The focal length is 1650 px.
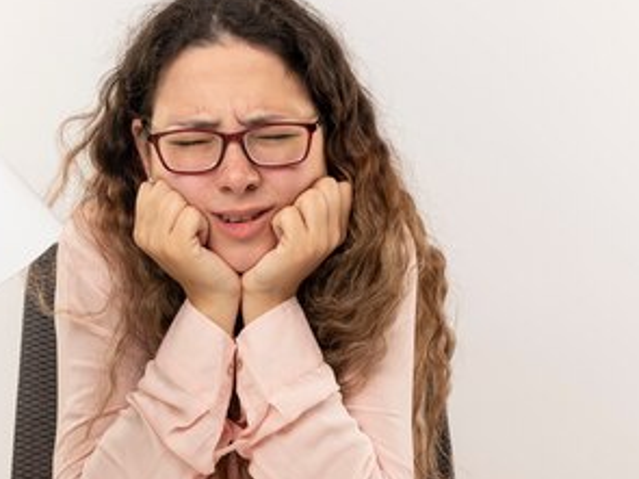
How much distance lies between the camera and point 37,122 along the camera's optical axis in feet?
8.69

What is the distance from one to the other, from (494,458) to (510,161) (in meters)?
0.50

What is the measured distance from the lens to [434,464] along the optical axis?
79.0 inches

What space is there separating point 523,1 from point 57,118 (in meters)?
0.78

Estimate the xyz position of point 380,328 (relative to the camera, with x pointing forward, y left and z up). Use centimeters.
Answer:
(193, -7, -10)

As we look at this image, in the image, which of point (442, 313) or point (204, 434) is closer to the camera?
point (204, 434)

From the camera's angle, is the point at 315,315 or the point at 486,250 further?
the point at 486,250

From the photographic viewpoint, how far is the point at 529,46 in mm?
2720

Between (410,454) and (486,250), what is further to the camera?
(486,250)

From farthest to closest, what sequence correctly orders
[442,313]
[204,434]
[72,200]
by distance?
1. [72,200]
2. [442,313]
3. [204,434]

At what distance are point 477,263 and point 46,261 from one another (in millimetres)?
910

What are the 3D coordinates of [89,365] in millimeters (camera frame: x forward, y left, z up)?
(1893, 264, -144)

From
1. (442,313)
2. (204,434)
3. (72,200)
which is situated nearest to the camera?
(204,434)

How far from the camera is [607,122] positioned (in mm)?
2735

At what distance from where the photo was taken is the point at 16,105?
8.67 ft

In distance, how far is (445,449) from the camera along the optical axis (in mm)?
2022

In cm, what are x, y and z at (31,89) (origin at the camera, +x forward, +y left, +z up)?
(265, 46, 24)

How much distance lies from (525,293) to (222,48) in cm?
95

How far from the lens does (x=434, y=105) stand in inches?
106

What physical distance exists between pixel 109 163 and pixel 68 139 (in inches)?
25.0

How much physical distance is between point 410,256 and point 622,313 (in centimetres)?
82

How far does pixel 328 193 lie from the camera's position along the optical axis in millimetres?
1883

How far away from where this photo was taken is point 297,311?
1.88 metres
